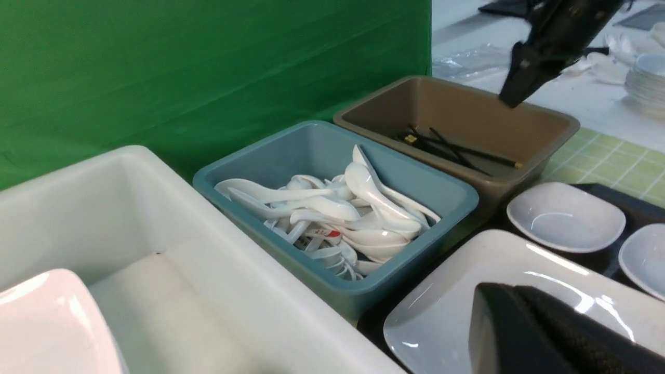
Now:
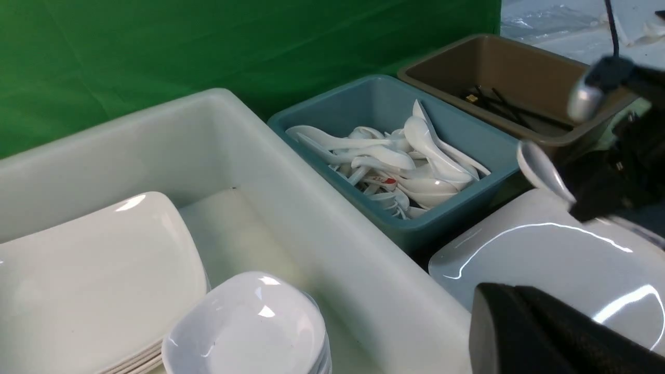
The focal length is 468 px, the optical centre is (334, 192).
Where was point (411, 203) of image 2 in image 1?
[359, 257]
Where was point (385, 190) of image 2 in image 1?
[330, 243]
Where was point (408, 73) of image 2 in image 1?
[344, 117]
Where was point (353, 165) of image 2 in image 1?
[292, 220]
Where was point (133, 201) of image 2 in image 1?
[33, 283]
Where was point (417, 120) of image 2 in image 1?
[358, 166]
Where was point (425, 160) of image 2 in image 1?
[369, 207]
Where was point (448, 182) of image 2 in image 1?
[397, 232]
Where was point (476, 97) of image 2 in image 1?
[414, 138]
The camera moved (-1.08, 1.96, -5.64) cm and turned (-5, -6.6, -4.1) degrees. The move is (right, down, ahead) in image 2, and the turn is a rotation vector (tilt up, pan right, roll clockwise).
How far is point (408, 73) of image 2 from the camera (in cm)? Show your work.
Same point in image 1: (344, 117)
Lens distortion: small
Without the rotation = (344, 117) rotated by (5, 6.6, 4.1) degrees = (406, 76)
Disparity in y = 76 - 73 = 3 px, too small to triangulate
Depth ≈ 77.7 cm
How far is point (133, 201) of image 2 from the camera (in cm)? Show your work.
Same point in image 1: (33, 283)
Lens distortion: small
Without the rotation = (33, 283) rotated by (5, 6.6, 4.1) degrees = (103, 219)
Disparity in x = 103 - 133 = -30 px
Pixels from centre = 103 - 334 = -231 px
Depth = (focal length × move right - pixels from centre × move ahead) / disparity = (468 × (-1.08) - (-231) × (-5.64)) / (-30) = (-505.44 - 1302.84) / (-30) = -1808.28 / (-30) = 60.3 cm
